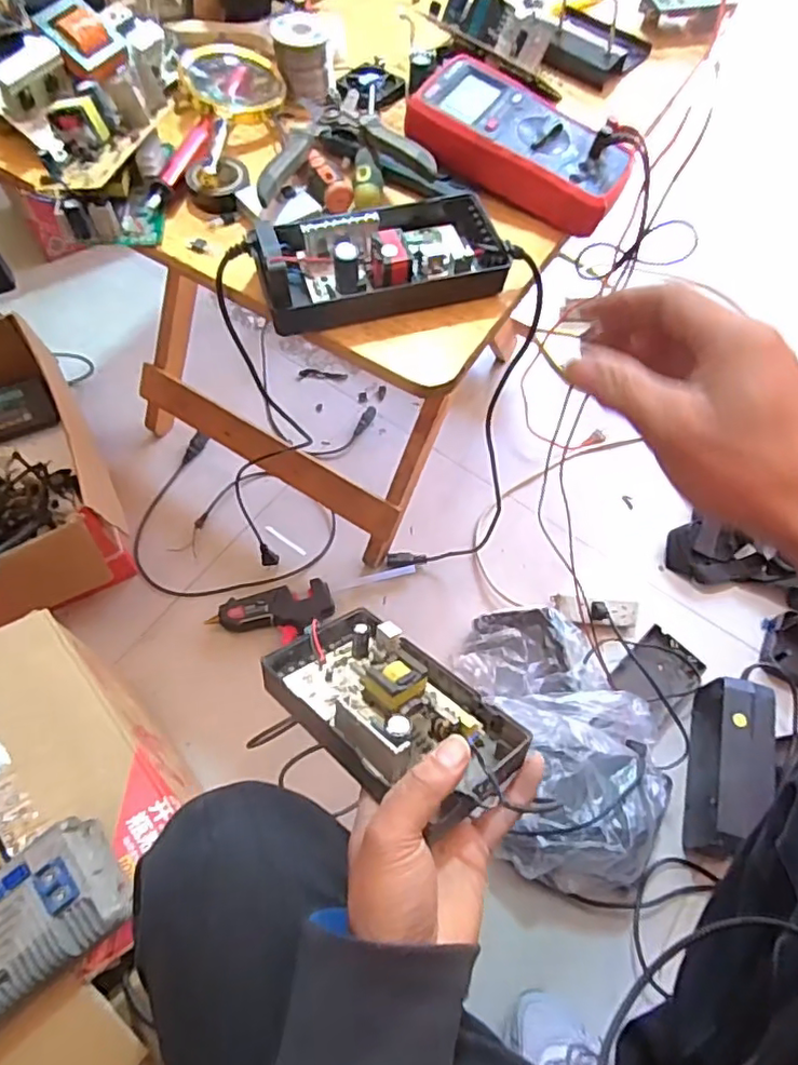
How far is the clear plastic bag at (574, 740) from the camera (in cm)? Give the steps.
Endpoints: (534, 608), (605, 899)
Real span ≈ 39.1 cm
Apparent span = √((605 − 534)² + (899 − 608)²) = 300 px
Focal length ≈ 620 px
Depth = focal length × real span ÷ apparent span = 620 × 39.1 ÷ 300 = 80.8 cm
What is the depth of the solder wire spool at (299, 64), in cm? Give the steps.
Endpoints: (295, 11), (313, 104)
Real span ≈ 8.5 cm
Apparent span = √((313 − 295)² + (104 − 11)²) = 95 px
Depth = focal length × real span ÷ apparent span = 620 × 8.5 ÷ 95 = 55.5 cm
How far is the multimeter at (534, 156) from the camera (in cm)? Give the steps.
Endpoints: (418, 88), (613, 204)
Real span ≈ 18.6 cm
Apparent span = √((613 − 418)² + (204 − 88)²) = 227 px
Depth = focal length × real span ÷ apparent span = 620 × 18.6 ÷ 227 = 50.8 cm
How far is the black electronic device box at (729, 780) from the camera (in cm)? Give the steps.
Endpoints: (738, 678), (724, 860)
Real span ≈ 23.7 cm
Apparent span = √((738 − 724)² + (860 − 678)²) = 183 px
Depth = focal length × real span ÷ apparent span = 620 × 23.7 ÷ 183 = 80.3 cm
